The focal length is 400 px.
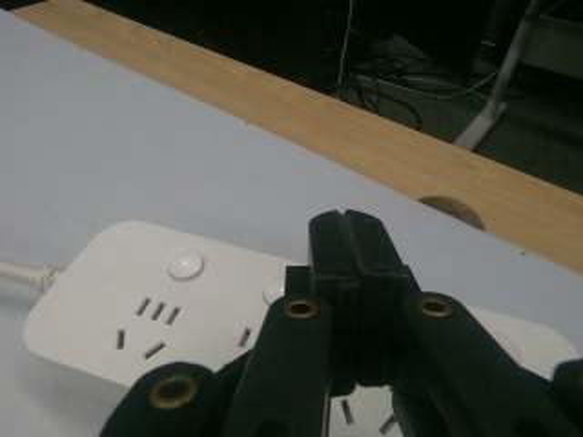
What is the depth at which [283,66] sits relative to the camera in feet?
4.83

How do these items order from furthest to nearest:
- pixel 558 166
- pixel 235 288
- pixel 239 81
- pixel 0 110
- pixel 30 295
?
pixel 558 166 → pixel 239 81 → pixel 0 110 → pixel 30 295 → pixel 235 288

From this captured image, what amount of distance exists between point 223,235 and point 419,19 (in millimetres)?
1559

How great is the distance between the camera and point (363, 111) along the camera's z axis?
0.34 meters

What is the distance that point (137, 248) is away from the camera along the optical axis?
0.17 m

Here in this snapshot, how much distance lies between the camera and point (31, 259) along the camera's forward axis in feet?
0.67

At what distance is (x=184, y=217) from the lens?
0.741ft

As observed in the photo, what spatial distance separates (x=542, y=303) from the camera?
19.1cm

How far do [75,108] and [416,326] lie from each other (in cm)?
31.6

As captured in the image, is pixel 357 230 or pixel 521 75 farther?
pixel 521 75

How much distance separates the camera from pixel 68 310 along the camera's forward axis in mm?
149

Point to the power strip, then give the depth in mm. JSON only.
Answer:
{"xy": [126, 315], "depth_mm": 148}

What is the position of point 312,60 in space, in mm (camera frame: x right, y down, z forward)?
(80, -596, 1494)

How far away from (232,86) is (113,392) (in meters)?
0.29

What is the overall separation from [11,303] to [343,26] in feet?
5.28

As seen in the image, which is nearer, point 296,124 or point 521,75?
point 296,124

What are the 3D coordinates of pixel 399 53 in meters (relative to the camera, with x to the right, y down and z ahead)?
(0.518, -0.787, 1.873)

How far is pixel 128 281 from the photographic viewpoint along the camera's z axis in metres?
0.16
